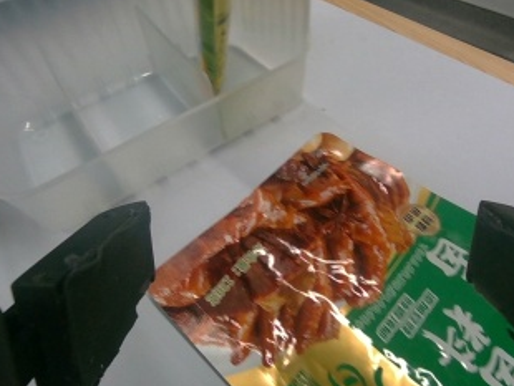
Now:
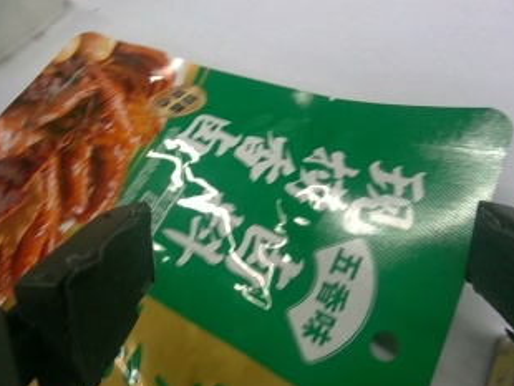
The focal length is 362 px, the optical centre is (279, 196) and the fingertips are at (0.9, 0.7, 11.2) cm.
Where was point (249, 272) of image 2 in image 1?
out of view
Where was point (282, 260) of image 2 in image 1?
out of view
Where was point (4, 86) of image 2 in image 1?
[250, 157]
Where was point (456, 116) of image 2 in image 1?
out of view
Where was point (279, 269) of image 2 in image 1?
out of view
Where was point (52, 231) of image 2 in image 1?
[328, 304]
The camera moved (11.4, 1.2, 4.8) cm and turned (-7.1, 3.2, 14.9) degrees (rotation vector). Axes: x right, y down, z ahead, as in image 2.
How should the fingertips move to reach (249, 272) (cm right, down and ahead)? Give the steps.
In image 1: out of view, so can't triangulate
Depth by eye ≈ 12.3 cm
Right of the camera = (x - centre x) * depth / focal length = (249 - 279) * 12.3 / 362 = -1.0 cm
Down from the camera = (y - centre y) * depth / focal length = (272 - 196) * 12.3 / 362 = 2.6 cm
Offset = (right, down, depth) - fingertips = (-1.0, 2.6, 12.3) - (0.9, 0.7, 11.2) = (-1.9, 1.9, 1.1) cm
Between the fingers? no
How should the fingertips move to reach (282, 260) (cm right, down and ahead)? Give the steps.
In image 1: out of view, so can't triangulate
Depth by eye ≈ 12.3 cm
Right of the camera = (x - centre x) * depth / focal length = (282 - 279) * 12.3 / 362 = 0.1 cm
Down from the camera = (y - centre y) * depth / focal length = (260 - 196) * 12.3 / 362 = 2.2 cm
Offset = (right, down, depth) - fingertips = (0.1, 2.2, 12.3) - (0.9, 0.7, 11.2) = (-0.8, 1.5, 1.1) cm
Between the fingers? maybe
